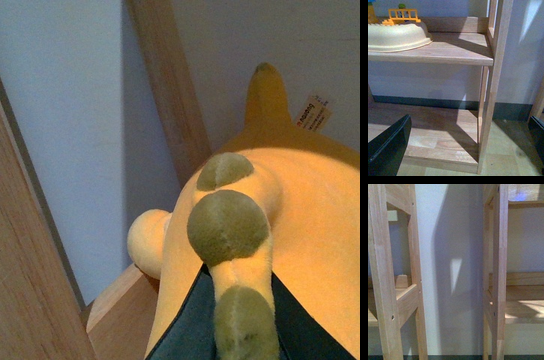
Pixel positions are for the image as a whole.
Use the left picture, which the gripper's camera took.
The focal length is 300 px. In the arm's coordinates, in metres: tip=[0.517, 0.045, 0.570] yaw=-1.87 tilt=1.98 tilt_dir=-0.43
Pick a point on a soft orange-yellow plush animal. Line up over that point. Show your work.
Soft orange-yellow plush animal: at (317, 224)
Going straight down, the gripper lands at: (227, 250)
Error right in the image ~ 0.036 m
Error up in the image ~ 0.015 m
Image right, in the arm's axes = (cos(yaw), sin(yaw)) = (cos(-1.87), sin(-1.87)) = (-0.295, -0.956)
Image up, in the arm's axes = (-sin(yaw), cos(yaw)) = (0.956, -0.295)
Move = error right * image right + error up * image up = 0.036 * (-0.295, -0.956) + 0.015 * (0.956, -0.295) = (0.004, -0.039) m
New position = tip + move = (0.517, 0.045) + (0.004, -0.039) = (0.521, 0.006) m
Length of the move = sqrt(0.004**2 + (-0.039)**2) = 0.039 m
Lined up to begin with (within 0.02 m)? 0.039 >= 0.02, so no
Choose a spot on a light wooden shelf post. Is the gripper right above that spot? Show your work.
Light wooden shelf post: at (170, 90)
Going straight down, the gripper lands at: (227, 250)
Error right in the image ~ -0.012 m
Error up in the image ~ 0.195 m
Image right, in the arm's axes = (cos(yaw), sin(yaw)) = (cos(-1.87), sin(-1.87)) = (-0.295, -0.956)
Image up, in the arm's axes = (-sin(yaw), cos(yaw)) = (0.956, -0.295)
Move = error right * image right + error up * image up = -0.012 * (-0.295, -0.956) + 0.195 * (0.956, -0.295) = (0.190, -0.046) m
New position = tip + move = (0.517, 0.045) + (0.190, -0.046) = (0.707, -0.001) m
Length of the move = sqrt(0.190**2 + (-0.046)**2) = 0.195 m
Lined up (within 0.02 m)? 0.195 >= 0.02, so no
